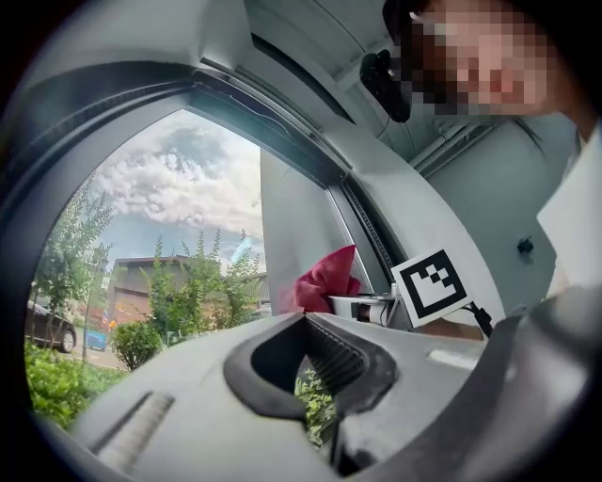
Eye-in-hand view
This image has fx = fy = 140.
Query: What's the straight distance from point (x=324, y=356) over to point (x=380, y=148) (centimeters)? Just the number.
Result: 80.5
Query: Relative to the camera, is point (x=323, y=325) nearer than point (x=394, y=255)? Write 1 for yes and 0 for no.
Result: 1
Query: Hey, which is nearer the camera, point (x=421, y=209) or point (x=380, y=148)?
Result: point (x=421, y=209)
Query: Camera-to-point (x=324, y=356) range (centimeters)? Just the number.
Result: 7.9
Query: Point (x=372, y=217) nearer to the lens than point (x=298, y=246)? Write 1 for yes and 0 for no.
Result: 1
